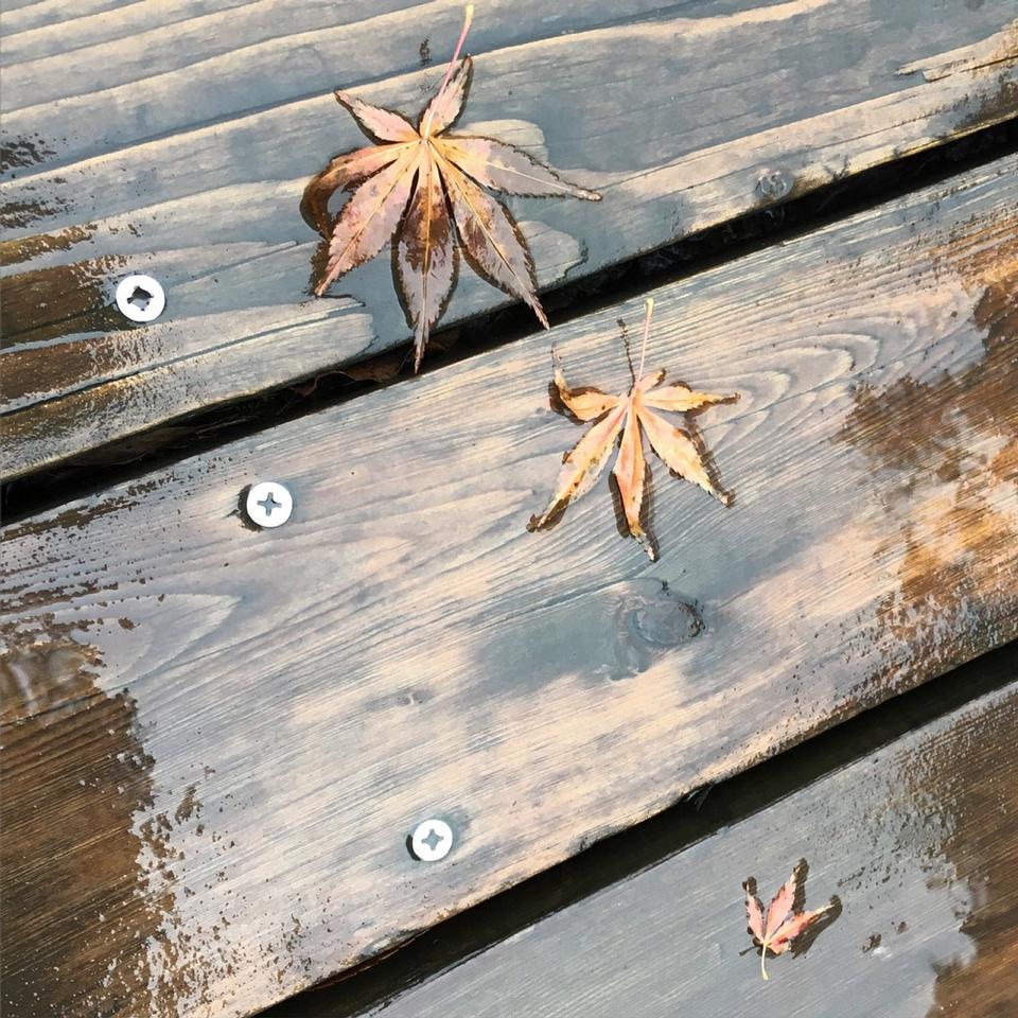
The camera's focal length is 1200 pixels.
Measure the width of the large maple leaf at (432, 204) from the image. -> Roughly 58 millimeters.
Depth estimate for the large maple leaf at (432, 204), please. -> Roughly 226 millimeters.
